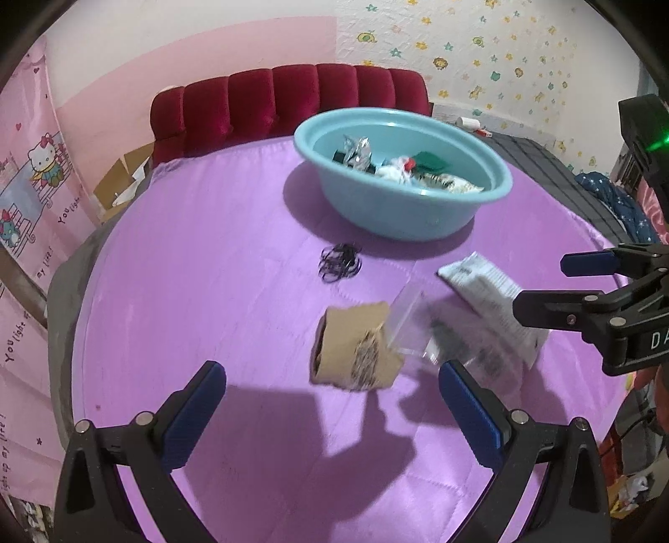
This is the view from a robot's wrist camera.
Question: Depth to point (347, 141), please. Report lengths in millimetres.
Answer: 334 millimeters

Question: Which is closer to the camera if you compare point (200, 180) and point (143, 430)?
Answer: point (143, 430)

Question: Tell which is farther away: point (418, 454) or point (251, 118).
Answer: point (251, 118)

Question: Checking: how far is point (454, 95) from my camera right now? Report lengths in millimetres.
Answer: 1033 millimeters

